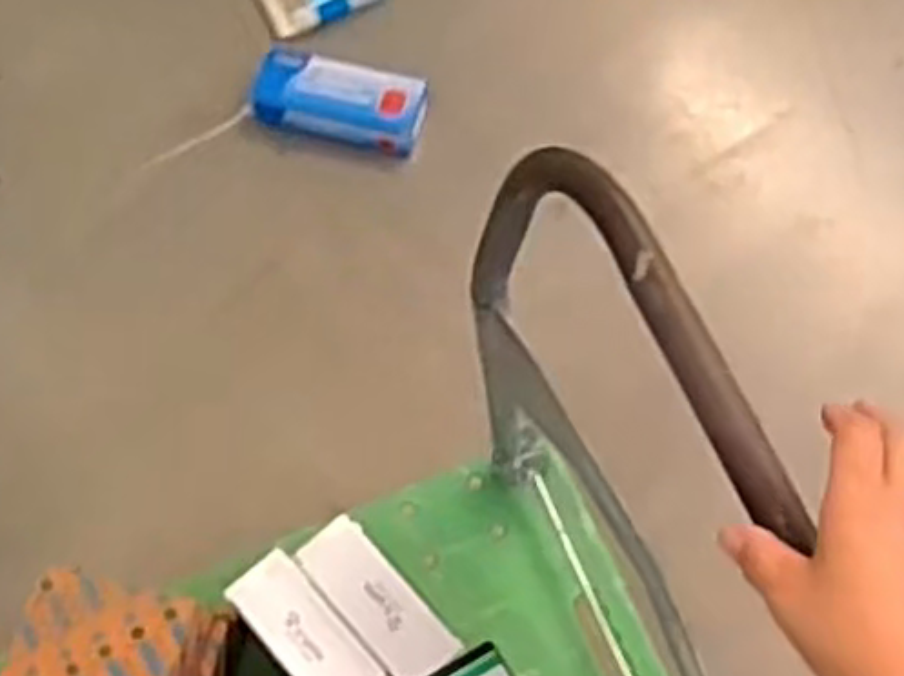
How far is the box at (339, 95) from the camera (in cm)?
161.9
